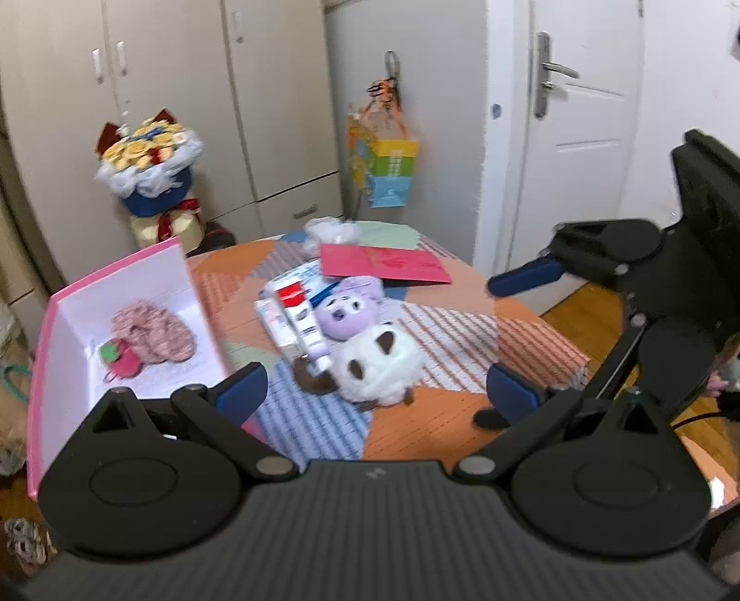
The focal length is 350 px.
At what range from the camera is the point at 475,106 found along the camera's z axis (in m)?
0.672

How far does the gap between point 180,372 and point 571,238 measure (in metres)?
0.414

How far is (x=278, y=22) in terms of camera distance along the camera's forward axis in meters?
0.829

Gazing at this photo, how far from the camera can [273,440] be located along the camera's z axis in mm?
298

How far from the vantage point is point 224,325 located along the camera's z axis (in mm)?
424

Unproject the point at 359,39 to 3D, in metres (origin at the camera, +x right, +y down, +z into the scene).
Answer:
(-0.044, -0.775, 0.888)

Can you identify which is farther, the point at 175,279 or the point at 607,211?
the point at 607,211

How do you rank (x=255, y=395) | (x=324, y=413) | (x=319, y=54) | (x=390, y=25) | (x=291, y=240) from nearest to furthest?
(x=255, y=395) → (x=324, y=413) → (x=291, y=240) → (x=390, y=25) → (x=319, y=54)

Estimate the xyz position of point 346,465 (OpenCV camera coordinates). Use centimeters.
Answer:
(-0.5, 3.5, 6.0)

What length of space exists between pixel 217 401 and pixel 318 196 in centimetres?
124.7

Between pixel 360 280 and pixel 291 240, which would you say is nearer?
pixel 360 280

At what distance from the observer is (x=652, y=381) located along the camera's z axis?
0.356 feet

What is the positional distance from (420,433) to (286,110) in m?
1.072

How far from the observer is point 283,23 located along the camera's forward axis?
0.843m

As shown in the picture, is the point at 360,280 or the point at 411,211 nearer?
the point at 360,280

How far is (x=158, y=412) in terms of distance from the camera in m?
0.078

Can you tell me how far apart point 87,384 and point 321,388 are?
320 millimetres

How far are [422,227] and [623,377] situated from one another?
911 millimetres

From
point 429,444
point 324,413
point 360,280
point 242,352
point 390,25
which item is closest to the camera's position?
point 429,444

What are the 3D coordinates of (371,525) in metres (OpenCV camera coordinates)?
(0.000, 0.037, 0.044)

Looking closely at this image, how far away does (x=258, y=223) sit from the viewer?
1.164 m

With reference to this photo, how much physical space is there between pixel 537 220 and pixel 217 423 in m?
1.048

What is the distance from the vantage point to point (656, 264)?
0.482 feet
